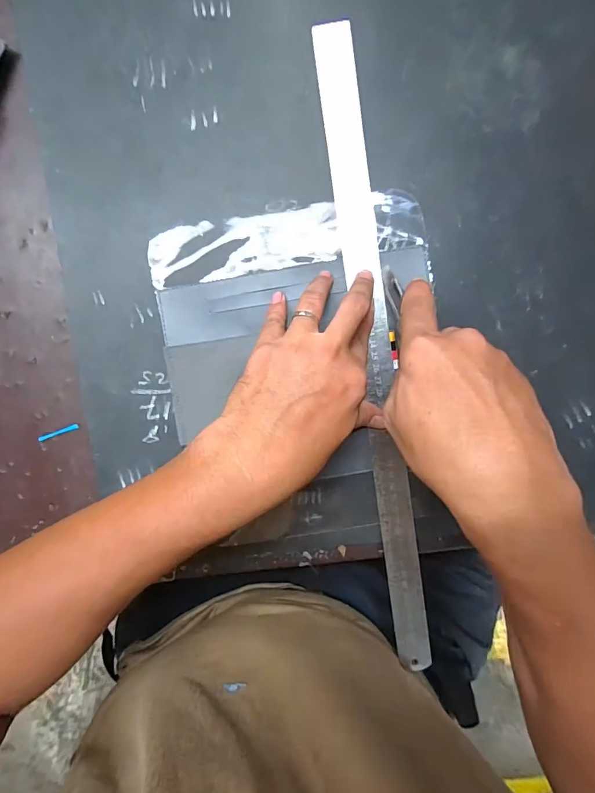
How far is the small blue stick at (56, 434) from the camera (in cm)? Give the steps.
Opposite edges: (37, 440), (79, 425)
Real size ~ 3.7 cm
Apparent size = sqrt((79 - 37)**2 + (440 - 425)**2) = 45 px
Focal length ~ 410 px
Distance from the camera = focal length * real size / apparent size = 410 * 3.7 / 45 = 33.7 cm
